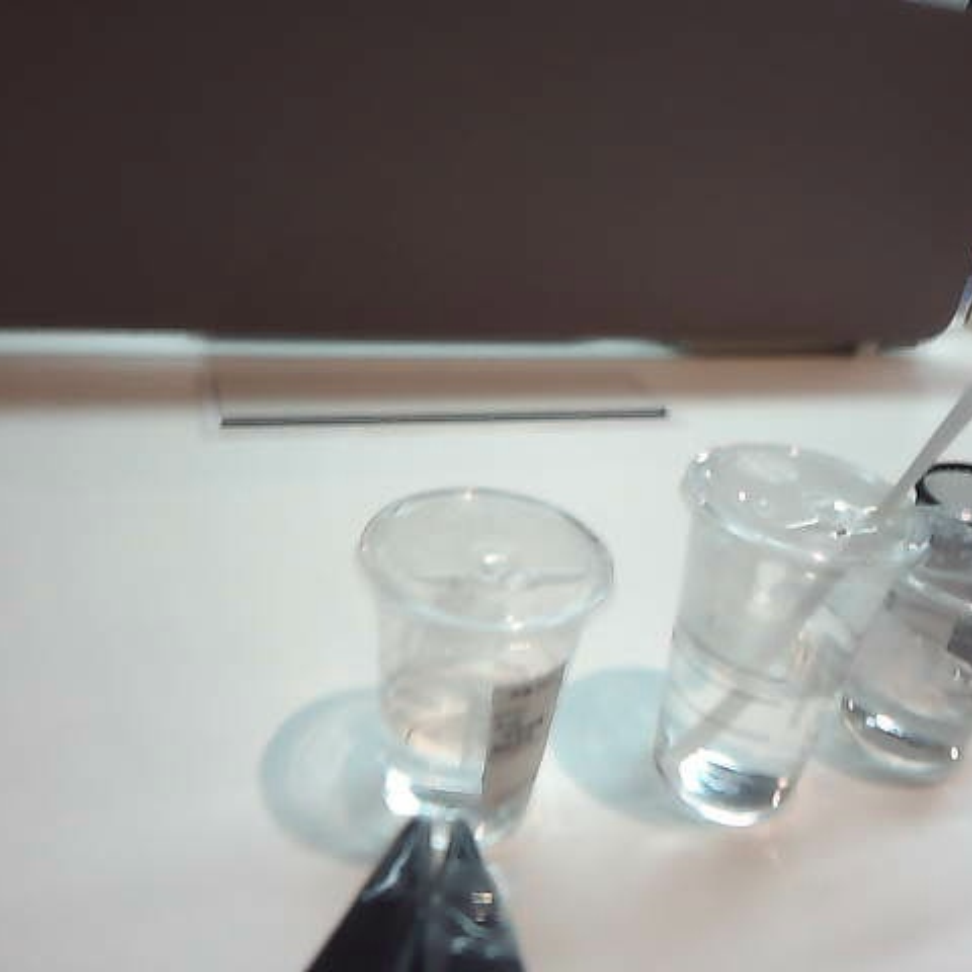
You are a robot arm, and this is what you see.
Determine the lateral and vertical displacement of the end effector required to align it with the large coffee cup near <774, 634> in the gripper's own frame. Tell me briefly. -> Shift 103 millimetres right and 143 millimetres down.
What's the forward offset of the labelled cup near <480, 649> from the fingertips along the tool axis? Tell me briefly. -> Still 186 millimetres.
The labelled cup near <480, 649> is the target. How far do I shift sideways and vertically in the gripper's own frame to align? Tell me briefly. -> Move 9 millimetres left and 123 millimetres down.
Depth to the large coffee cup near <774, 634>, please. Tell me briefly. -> Roughly 356 millimetres from the viewpoint.
